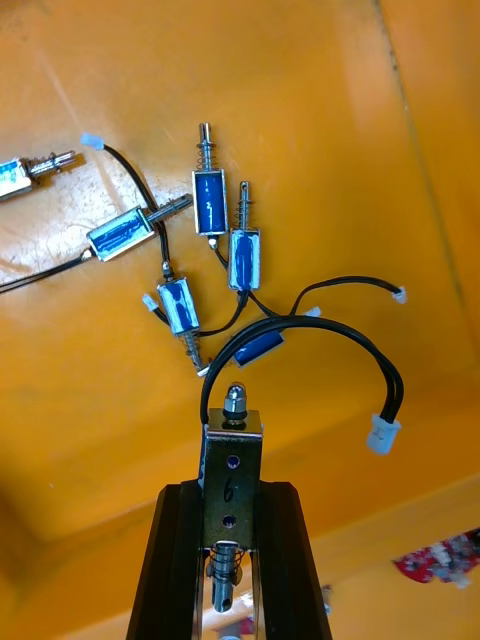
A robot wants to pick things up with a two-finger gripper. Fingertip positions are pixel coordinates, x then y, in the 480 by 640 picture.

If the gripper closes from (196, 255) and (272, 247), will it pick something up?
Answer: Yes

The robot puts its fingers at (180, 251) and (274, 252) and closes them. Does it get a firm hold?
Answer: Yes

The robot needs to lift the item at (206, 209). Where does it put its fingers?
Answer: [[176, 234], [278, 228]]

